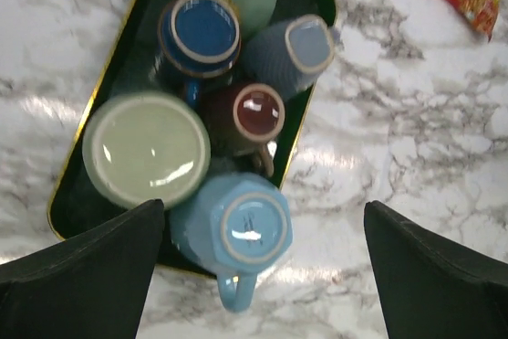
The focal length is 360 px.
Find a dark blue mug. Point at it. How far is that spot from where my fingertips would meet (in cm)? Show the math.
Where the fingertips would meet: pixel (262, 207), depth: about 14.9 cm
Dark blue mug: pixel (199, 37), depth: about 25.6 cm
Forward = object depth - fingertip depth = 25.6 - 14.9 = 10.7 cm
Right of the fingertips: about -5.0 cm
Down from the fingertips: about -10.9 cm
Straight-line distance = sqrt(forward^2 + right^2 + down^2) = sqrt(10.7^2 + (-5.0)^2 + (-10.9)^2) = 16.1 cm
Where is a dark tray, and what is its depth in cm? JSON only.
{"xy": [77, 208], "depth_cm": 29.8}
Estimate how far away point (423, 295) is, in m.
0.09
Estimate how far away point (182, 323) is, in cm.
33.4
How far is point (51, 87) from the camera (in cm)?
29.1
